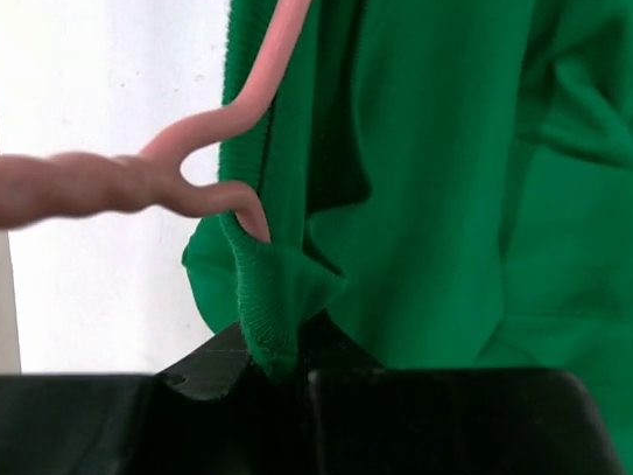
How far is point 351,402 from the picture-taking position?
0.03m

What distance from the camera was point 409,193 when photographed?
184 millimetres

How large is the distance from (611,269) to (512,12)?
0.10m

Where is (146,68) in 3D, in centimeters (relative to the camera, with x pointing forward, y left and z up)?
(29.7, 11.2, 11.1)

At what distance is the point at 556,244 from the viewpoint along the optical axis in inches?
7.21

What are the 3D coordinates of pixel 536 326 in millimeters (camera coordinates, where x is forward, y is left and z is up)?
(192, -93, -37)

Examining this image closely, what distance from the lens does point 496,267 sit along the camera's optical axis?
191 millimetres

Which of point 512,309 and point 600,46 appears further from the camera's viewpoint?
point 512,309

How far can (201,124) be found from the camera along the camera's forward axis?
8.5 cm

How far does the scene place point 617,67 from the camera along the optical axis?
0.537 ft

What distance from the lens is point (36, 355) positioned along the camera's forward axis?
435mm

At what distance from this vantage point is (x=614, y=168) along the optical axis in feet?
0.56

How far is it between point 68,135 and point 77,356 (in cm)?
19.7

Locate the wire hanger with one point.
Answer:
(268, 85)

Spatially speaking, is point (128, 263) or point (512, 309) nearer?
point (512, 309)

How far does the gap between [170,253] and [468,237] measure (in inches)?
8.46

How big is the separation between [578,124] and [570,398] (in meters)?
0.17

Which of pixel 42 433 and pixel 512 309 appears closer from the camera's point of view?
pixel 42 433
